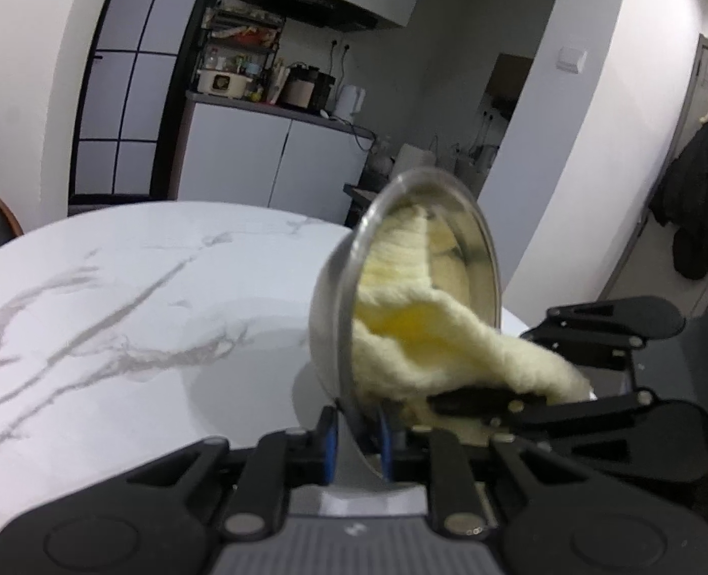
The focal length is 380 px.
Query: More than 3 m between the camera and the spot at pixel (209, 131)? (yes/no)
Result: no
